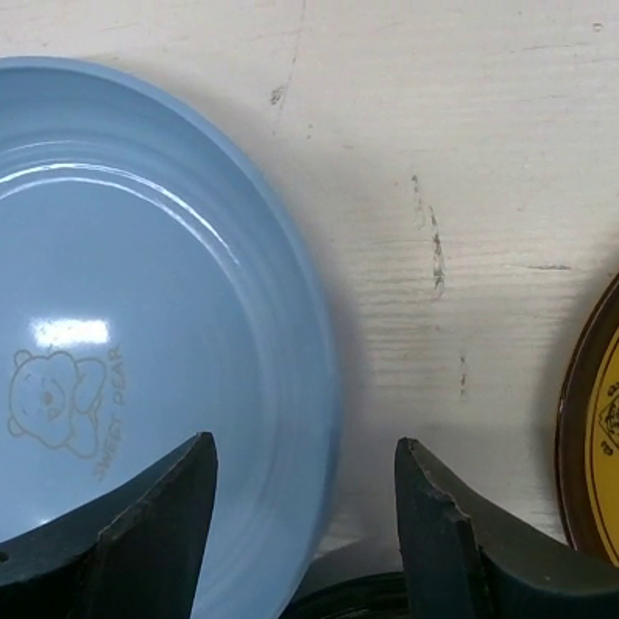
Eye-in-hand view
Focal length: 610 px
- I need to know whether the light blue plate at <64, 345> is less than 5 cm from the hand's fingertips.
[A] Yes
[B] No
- B
